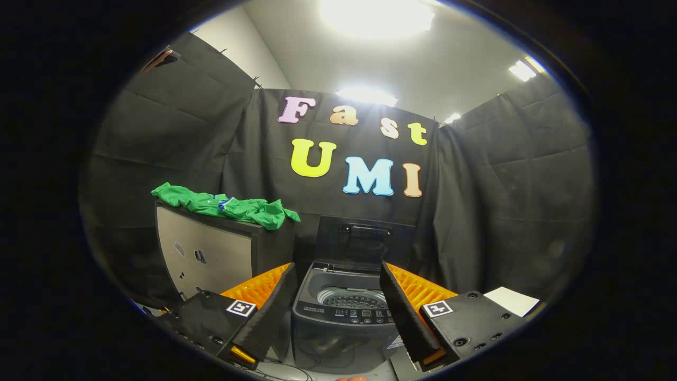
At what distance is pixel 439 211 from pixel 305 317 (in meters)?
1.12

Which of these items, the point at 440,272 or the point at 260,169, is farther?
the point at 260,169

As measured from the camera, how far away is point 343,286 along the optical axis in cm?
56.3

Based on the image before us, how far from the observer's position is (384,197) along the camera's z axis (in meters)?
1.24

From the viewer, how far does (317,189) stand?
1.19 m

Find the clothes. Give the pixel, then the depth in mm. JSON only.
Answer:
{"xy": [227, 206], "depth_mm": 297}

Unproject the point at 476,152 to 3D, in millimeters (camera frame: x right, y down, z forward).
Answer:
(921, -359, 903)

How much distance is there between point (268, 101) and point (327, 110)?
0.52 meters

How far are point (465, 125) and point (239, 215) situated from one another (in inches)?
60.08

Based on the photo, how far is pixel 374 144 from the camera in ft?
4.23

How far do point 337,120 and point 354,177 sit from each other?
57.5cm

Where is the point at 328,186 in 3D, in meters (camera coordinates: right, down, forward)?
(-0.111, -0.094, 1.201)

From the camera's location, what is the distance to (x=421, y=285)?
0.10m

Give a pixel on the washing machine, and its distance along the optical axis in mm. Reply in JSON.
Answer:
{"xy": [344, 317], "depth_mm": 371}

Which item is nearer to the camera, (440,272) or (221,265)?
(221,265)

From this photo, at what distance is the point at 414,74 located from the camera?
1.83 metres

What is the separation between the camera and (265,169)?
1111mm

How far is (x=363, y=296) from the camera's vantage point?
556 millimetres

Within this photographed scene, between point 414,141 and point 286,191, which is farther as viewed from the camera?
point 414,141

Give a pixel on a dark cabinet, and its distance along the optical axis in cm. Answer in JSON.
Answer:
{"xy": [211, 254], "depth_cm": 29.1}
